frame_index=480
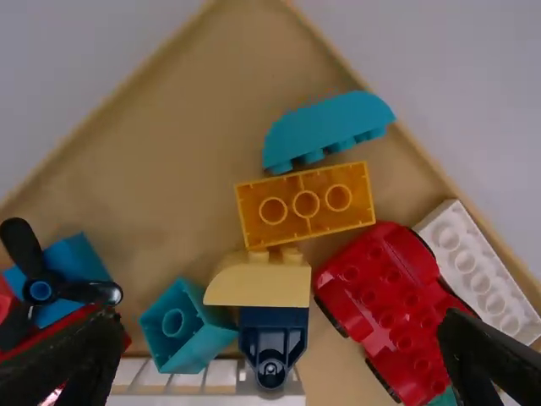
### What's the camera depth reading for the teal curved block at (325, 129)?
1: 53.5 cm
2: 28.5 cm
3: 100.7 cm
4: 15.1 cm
4

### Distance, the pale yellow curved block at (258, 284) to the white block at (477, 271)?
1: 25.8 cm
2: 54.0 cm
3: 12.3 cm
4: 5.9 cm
3

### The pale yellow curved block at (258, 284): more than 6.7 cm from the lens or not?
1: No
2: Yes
2

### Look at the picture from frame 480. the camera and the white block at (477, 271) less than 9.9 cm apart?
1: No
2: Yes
1

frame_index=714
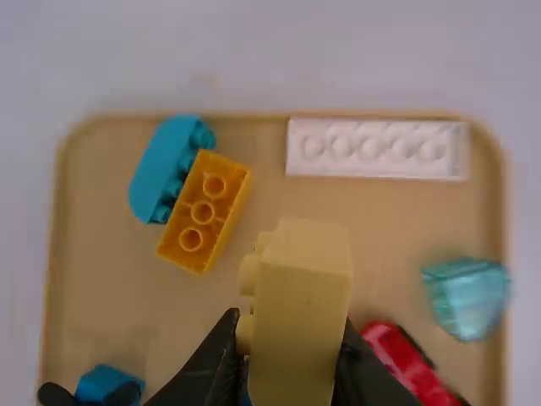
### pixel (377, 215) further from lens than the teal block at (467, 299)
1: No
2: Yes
2

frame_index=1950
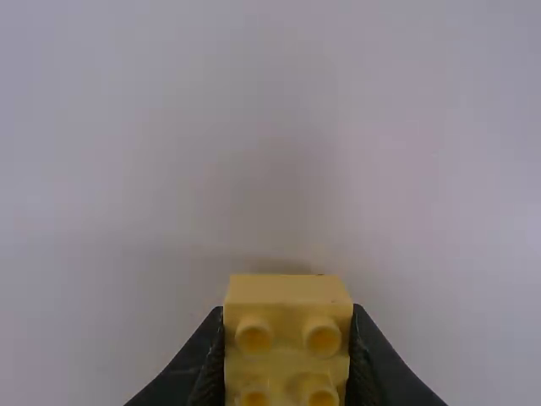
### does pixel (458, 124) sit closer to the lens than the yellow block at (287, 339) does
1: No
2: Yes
1

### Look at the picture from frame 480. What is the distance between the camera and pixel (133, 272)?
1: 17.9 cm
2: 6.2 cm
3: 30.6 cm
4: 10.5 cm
1

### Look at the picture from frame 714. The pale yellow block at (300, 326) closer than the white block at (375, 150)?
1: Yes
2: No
1

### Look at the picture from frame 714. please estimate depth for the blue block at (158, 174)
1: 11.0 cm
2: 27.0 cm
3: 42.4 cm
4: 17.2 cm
4

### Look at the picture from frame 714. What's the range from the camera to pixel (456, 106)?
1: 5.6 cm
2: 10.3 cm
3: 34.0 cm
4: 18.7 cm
4

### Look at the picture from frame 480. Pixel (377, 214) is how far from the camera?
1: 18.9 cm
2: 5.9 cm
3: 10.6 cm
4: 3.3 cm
1

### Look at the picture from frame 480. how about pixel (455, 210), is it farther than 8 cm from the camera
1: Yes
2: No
1

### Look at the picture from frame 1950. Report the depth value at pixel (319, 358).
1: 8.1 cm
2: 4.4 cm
1

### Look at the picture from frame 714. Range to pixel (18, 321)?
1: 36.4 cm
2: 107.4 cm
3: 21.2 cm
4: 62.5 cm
3

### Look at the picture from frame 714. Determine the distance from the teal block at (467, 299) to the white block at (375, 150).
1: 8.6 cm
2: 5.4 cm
1

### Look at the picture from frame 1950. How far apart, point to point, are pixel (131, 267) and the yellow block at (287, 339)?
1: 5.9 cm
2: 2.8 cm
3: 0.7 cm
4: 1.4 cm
1

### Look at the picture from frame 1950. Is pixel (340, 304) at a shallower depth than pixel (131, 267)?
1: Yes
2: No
1

